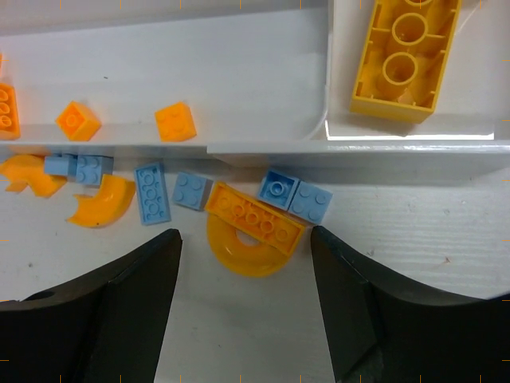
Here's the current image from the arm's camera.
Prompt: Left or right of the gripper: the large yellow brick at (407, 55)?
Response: Right.

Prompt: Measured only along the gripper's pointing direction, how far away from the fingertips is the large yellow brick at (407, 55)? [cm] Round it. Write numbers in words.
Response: Four centimetres.

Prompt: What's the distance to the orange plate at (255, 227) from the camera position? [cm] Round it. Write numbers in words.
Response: Fifteen centimetres.

